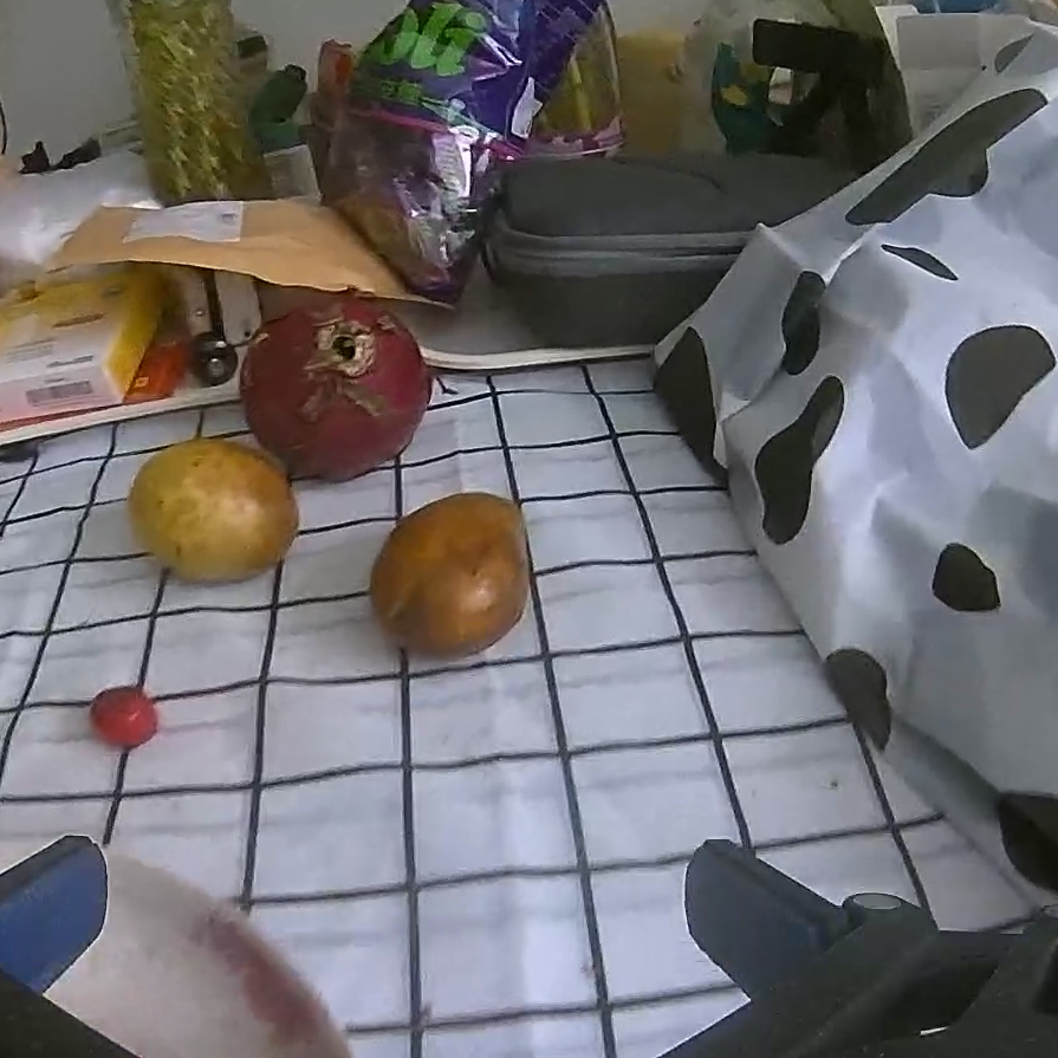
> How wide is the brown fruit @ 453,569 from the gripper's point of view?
49 millimetres.
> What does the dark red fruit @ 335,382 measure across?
74 millimetres.
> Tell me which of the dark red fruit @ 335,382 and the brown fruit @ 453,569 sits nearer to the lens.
The brown fruit.
